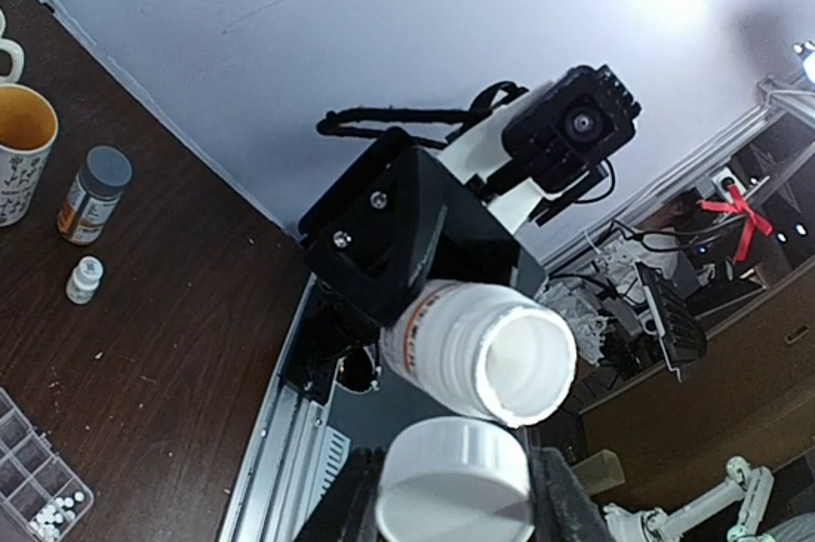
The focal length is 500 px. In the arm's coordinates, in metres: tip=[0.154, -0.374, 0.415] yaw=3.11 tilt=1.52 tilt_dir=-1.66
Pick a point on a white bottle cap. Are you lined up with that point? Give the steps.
White bottle cap: at (454, 496)
Where the gripper would land, going straight down: (454, 474)
Gap right in the image ≈ -0.011 m
Gap up in the image ≈ -0.014 m
Image right, in the arm's axes = (cos(yaw), sin(yaw)) = (cos(3.11), sin(3.11)) = (-1.000, 0.032)
Image up, in the arm's axes = (-sin(yaw), cos(yaw)) = (-0.032, -1.000)
Move = gap right × image right + gap up × image up = -0.011 × (-1.000, 0.032) + (-0.014) × (-0.032, -1.000) = (0.011, 0.014) m
New position = tip + move = (0.154, -0.374) + (0.011, 0.014) = (0.165, -0.360) m
Distance to move = √(0.011² + 0.014²) = 0.018 m
Lined up (within 0.02 m)? 0.018 < 0.02, so yes
